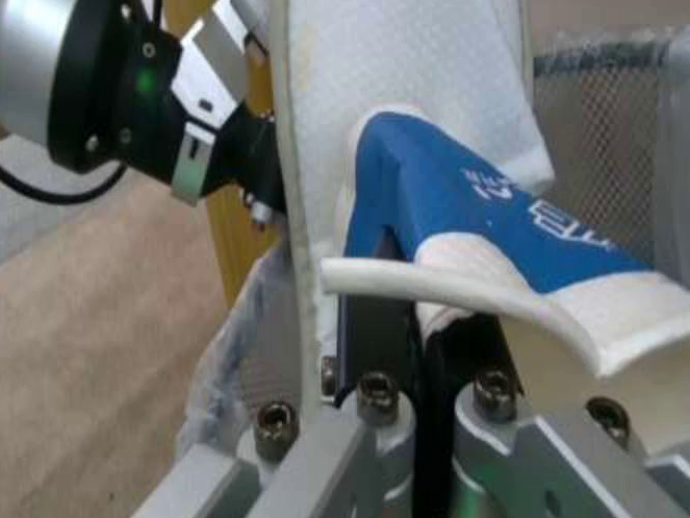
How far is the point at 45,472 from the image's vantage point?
1.941ft

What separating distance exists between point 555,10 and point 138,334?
813mm

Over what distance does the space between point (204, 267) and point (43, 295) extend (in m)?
0.256

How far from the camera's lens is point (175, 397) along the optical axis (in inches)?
25.88

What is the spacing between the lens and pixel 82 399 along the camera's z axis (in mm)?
660

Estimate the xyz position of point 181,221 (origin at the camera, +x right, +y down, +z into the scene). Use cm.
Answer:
(-29.5, -5.2, 92.4)

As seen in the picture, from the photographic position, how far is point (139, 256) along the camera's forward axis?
0.860 metres

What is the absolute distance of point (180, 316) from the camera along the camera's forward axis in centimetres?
75.7

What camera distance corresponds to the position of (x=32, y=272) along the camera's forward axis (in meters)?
0.861

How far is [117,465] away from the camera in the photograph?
59.1cm

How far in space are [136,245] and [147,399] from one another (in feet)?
0.962

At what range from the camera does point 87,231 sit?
3.048 feet

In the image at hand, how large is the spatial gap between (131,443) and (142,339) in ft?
0.491

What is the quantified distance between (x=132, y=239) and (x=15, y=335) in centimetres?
21.5

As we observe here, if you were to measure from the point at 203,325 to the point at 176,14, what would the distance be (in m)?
0.339

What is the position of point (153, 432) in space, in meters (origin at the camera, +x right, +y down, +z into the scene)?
(-0.233, 0.158, 0.620)

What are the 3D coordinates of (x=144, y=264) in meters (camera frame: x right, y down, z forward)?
(-0.332, 0.006, 0.845)

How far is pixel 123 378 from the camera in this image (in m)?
0.680
